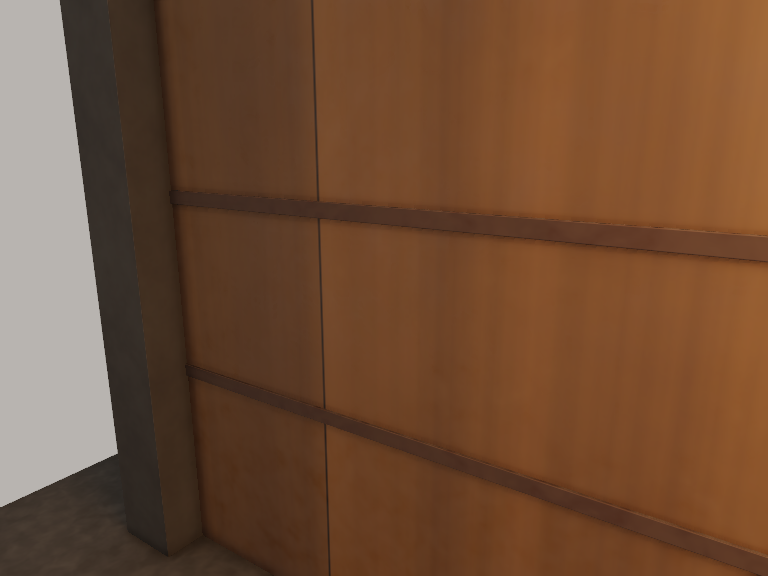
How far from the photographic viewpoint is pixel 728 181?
684mm

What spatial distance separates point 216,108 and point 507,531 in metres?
0.93

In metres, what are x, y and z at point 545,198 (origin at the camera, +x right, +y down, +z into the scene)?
(0.222, -0.123, 0.811)

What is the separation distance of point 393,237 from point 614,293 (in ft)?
1.17

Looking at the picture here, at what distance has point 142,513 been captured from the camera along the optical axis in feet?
4.74

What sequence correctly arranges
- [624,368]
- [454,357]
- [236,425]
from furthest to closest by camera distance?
[236,425] → [454,357] → [624,368]

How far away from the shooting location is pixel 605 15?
721 millimetres

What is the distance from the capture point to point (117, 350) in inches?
53.22

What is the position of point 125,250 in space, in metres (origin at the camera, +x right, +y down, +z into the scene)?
(-0.546, -0.079, 1.249)

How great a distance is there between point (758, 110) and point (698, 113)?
0.195 ft

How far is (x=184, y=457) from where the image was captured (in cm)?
141.1

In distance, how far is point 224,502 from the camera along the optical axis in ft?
4.62

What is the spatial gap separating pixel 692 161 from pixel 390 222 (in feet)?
1.45

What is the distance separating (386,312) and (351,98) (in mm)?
358

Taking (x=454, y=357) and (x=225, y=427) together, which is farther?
(x=225, y=427)

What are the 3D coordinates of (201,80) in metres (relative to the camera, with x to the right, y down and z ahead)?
(-0.356, -0.405, 1.153)

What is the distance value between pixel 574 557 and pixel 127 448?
1.04 metres

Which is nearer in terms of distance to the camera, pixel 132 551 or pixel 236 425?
pixel 236 425

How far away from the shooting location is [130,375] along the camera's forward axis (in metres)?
1.34

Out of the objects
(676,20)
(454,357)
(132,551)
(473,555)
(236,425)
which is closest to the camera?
(676,20)

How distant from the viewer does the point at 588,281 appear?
0.80 meters

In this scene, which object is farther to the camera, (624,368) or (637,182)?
(624,368)

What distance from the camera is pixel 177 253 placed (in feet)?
4.30
